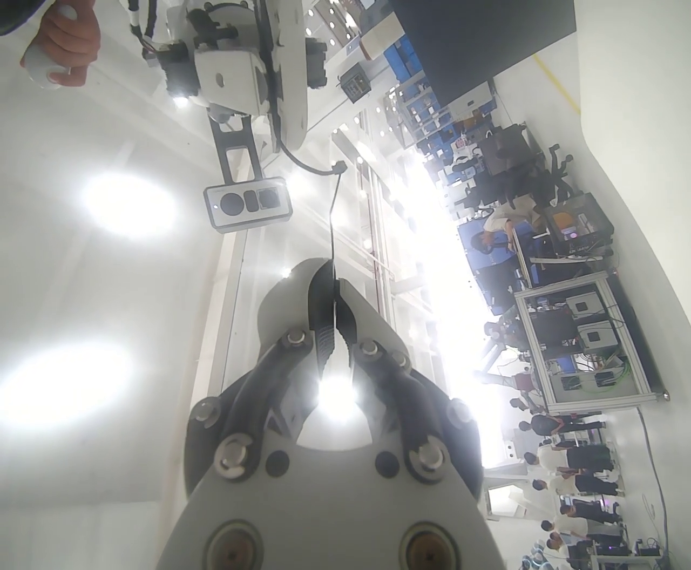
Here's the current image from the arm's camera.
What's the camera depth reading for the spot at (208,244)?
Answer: 14.5 ft
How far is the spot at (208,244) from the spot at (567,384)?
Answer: 16.9 ft
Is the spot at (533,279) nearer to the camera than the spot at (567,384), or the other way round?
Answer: The spot at (567,384)
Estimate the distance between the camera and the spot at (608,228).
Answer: 6.7 ft
